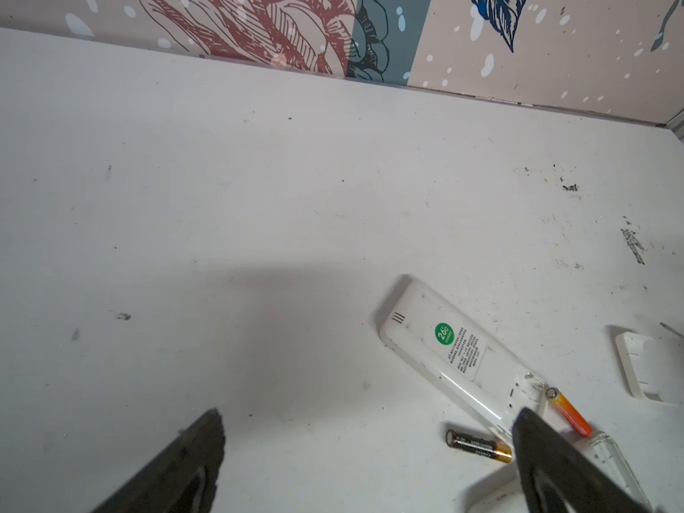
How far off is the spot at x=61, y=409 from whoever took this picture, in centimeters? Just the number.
17.2
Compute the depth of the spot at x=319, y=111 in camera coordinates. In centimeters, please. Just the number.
32.0
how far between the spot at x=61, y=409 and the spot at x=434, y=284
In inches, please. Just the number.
9.7
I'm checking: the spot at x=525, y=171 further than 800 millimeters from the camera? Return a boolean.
False
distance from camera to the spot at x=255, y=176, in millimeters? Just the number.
265
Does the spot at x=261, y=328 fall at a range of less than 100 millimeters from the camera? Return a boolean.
False
